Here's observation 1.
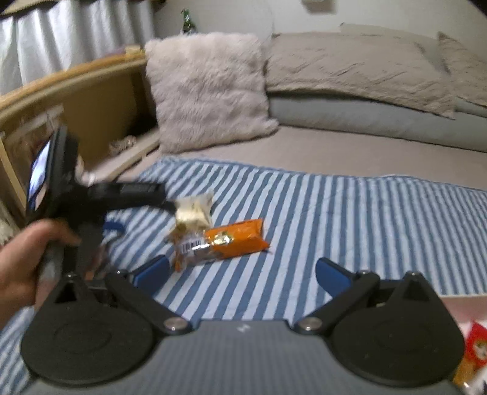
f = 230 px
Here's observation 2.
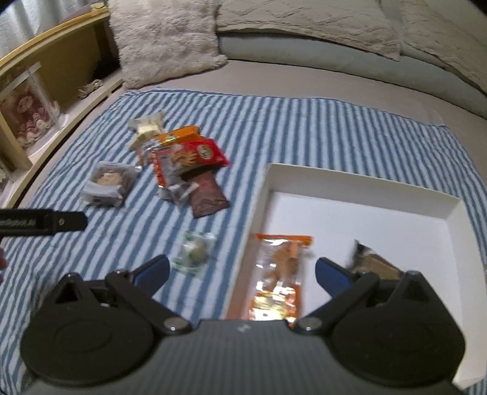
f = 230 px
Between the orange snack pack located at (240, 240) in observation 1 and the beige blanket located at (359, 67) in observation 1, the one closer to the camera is the orange snack pack.
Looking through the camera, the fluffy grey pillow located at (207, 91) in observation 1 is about 55.8 centimetres away.
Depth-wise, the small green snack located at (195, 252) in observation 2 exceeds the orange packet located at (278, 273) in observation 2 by 3.9 centimetres.
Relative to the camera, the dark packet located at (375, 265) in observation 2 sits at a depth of 20.1 centimetres.
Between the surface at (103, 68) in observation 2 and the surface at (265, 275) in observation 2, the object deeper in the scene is the surface at (103, 68) in observation 2.
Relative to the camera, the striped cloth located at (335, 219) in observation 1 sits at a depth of 32.5 centimetres.
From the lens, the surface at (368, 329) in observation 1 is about 4.9 centimetres away.
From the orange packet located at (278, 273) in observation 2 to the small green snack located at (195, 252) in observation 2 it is 10.2 centimetres.
